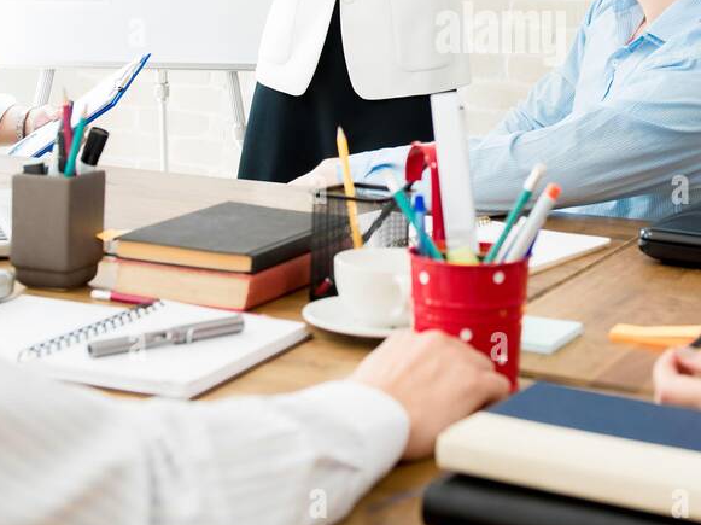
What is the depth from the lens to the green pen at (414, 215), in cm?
115.5
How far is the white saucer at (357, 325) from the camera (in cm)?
127.4
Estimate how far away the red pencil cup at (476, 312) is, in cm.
110.9
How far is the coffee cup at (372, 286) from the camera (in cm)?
125.9
